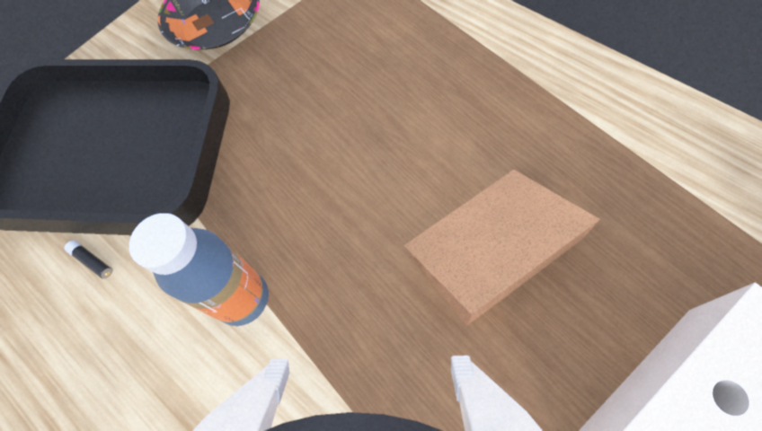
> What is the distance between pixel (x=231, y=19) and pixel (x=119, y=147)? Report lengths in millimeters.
171 millimetres.
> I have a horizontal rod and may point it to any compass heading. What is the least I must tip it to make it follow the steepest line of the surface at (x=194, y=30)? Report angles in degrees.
0°.
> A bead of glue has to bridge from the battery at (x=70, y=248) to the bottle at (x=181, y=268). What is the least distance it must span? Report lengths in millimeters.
87 millimetres.
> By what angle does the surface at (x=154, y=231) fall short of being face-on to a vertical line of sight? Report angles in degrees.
0°.
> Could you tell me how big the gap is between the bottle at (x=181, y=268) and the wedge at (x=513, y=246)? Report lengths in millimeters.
109 millimetres.
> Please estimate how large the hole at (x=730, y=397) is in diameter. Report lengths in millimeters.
17 millimetres.
